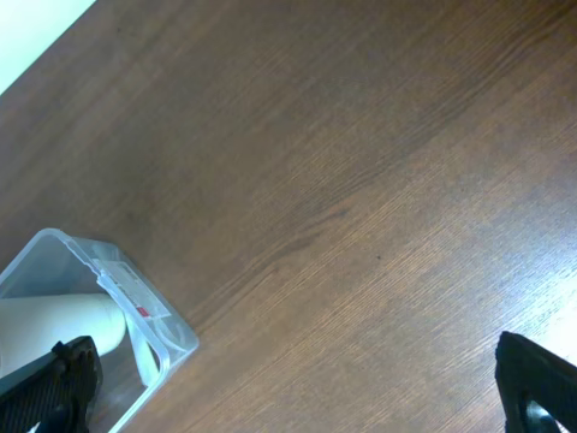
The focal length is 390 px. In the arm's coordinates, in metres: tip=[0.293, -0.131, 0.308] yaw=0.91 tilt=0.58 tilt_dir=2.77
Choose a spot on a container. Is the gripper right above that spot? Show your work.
Container: at (65, 265)
Going straight down, the gripper lands at: (345, 286)
Gap right in the image ≈ -0.300 m
Gap up in the image ≈ 0.020 m
Image right, in the arm's axes = (cos(yaw), sin(yaw)) = (cos(0.91), sin(0.91)) = (0.614, 0.790)
Image up, in the arm's axes = (-sin(yaw), cos(yaw)) = (-0.790, 0.614)
Move = gap right × image right + gap up × image up = -0.300 × (0.614, 0.790) + 0.020 × (-0.790, 0.614) = (-0.200, -0.225) m
Target = tip + move = (0.293, -0.131) + (-0.200, -0.225) = (0.093, -0.356) m
Distance to move = √((-0.200)² + (-0.225)²) = 0.301 m
Lined up (within 0.02 m)? 0.301 ≥ 0.02, so no
